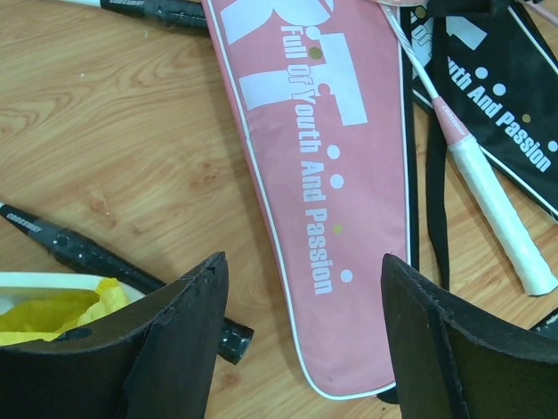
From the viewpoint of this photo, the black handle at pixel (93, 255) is 11.6 inches away.
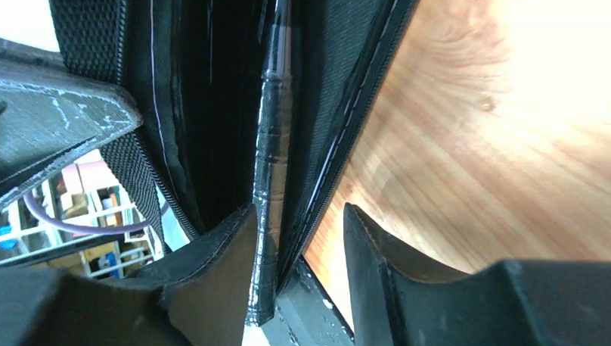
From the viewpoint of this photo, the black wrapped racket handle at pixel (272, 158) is 5.9 inches away.
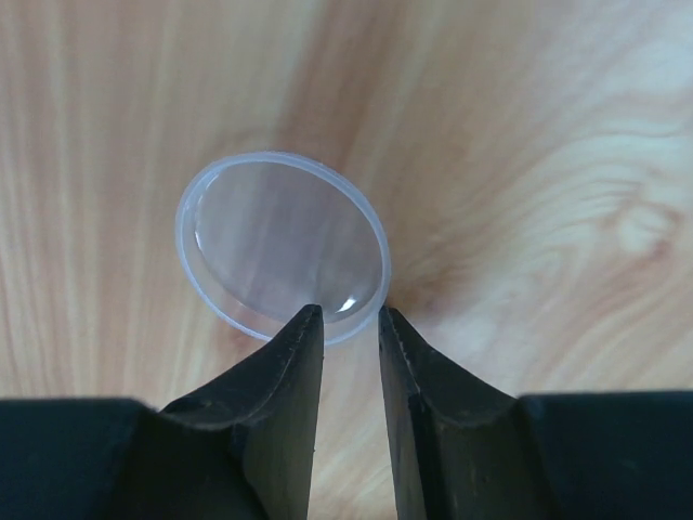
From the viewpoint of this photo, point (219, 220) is 5.7 inches away.
